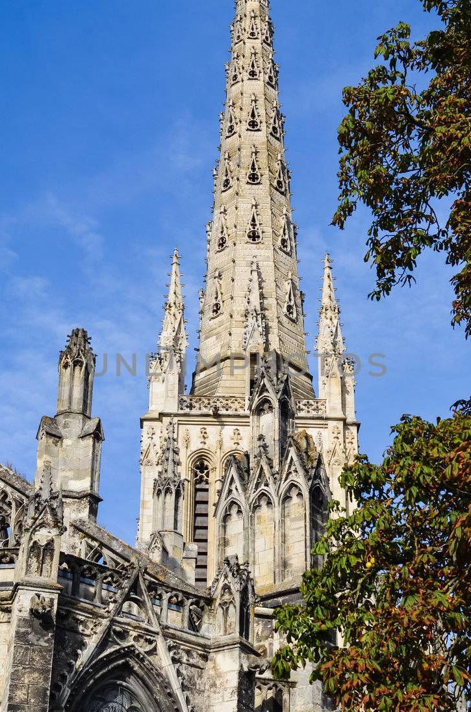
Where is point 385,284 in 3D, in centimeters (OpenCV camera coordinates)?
(194, -92, 1604)

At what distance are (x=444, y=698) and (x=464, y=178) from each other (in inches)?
247

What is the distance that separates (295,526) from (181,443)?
28.4 meters

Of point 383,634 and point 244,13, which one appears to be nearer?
point 383,634

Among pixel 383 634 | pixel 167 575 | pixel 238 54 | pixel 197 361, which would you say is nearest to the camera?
pixel 383 634

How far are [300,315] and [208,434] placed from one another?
9.55 metres

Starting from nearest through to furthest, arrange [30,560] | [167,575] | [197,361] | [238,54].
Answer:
[30,560] < [167,575] < [197,361] < [238,54]

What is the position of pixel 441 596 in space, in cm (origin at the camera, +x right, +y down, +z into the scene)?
(199, 232, 1197)

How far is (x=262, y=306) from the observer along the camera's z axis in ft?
183

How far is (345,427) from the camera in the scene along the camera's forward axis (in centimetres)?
5046

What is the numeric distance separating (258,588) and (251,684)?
11.0ft

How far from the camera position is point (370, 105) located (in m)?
15.8

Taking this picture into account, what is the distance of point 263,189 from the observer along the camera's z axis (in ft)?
202

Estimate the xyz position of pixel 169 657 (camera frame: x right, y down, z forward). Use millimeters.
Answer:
(-951, 4358, 17933)

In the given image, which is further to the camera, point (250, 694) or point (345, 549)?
point (250, 694)

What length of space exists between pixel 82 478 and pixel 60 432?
94 centimetres

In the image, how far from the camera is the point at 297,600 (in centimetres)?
2083

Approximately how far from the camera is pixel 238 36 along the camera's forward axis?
6845cm

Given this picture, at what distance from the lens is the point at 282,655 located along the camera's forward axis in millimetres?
13978

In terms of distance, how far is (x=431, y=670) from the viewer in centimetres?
1221

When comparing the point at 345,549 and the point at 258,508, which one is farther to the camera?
the point at 258,508

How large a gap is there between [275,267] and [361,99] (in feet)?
140

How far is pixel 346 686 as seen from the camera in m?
12.6
